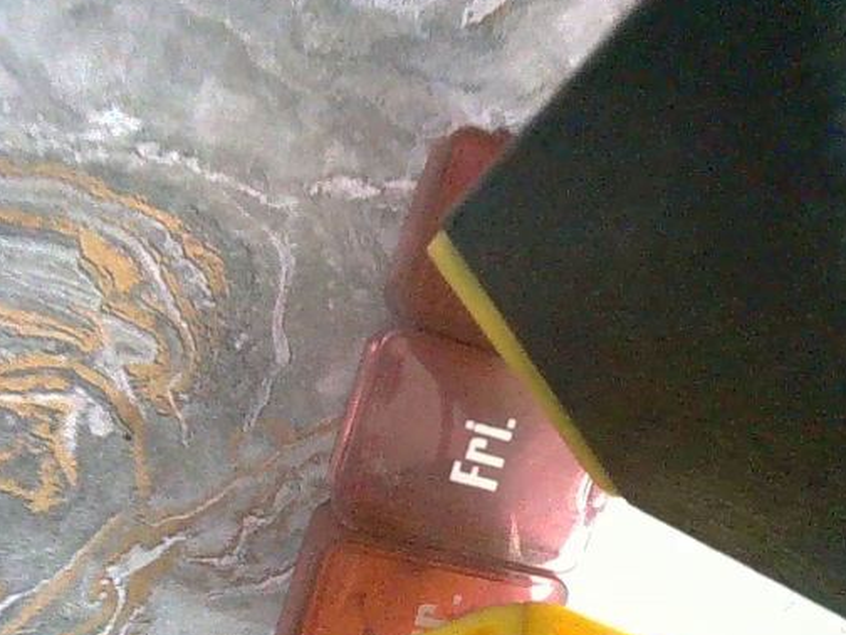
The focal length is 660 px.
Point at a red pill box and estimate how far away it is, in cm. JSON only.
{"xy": [450, 462], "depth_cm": 9.1}
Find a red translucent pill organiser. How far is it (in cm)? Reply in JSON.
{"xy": [455, 516], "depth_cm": 9.3}
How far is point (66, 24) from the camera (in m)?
0.091
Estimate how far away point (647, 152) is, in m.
0.033
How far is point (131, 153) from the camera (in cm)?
9.5
